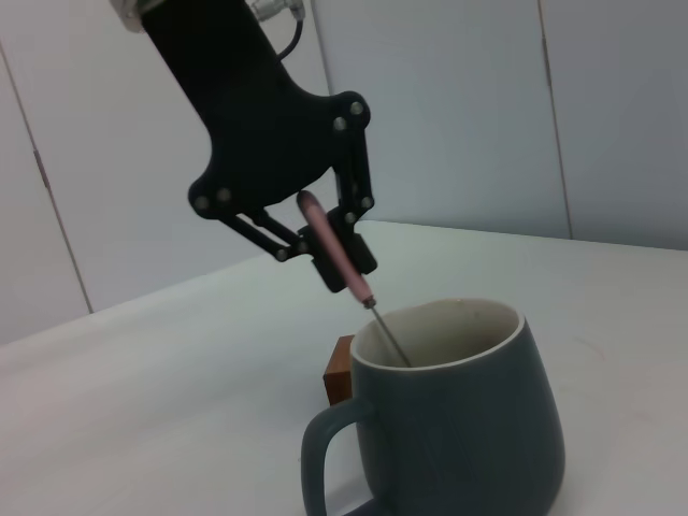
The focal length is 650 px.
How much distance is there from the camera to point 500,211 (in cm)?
77.3

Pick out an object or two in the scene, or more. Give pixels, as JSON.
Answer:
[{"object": "slim pink-handled metal spoon", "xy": [334, 253]}]

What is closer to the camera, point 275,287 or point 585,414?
point 585,414

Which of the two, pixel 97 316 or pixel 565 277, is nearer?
pixel 565 277

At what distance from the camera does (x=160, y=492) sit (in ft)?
1.250

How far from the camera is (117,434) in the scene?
1.530 feet

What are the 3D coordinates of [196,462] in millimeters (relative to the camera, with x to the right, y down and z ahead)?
(-96, 126, 406)

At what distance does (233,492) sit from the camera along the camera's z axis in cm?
36.4

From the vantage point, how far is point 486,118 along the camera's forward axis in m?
0.744

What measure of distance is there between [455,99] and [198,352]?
41.7 centimetres

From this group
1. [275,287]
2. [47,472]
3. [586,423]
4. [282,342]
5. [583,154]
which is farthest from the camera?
[275,287]

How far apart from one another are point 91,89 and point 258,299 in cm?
32.5

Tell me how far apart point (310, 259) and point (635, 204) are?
39.1cm

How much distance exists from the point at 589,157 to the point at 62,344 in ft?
1.923

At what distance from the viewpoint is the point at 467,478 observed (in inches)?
10.25

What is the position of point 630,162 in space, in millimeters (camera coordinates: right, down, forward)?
(265, -92, 624)

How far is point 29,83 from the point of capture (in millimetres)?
743

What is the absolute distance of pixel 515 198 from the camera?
2.454 ft
